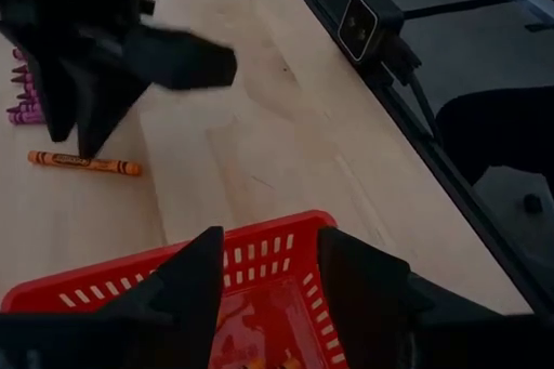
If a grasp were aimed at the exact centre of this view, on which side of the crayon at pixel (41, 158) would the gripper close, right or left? Right.
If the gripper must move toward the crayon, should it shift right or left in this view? Left.
